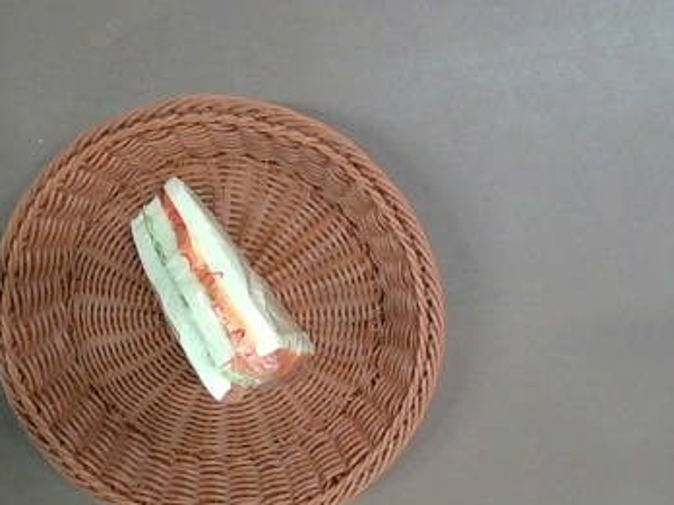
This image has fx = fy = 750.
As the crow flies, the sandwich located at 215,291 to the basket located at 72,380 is 158 mm.
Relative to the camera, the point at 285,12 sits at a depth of 504 mm.
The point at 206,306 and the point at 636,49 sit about 334 mm from each other.
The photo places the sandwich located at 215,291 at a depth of 431 mm.
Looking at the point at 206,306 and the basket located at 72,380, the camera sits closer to the point at 206,306.
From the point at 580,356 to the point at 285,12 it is 318 mm.
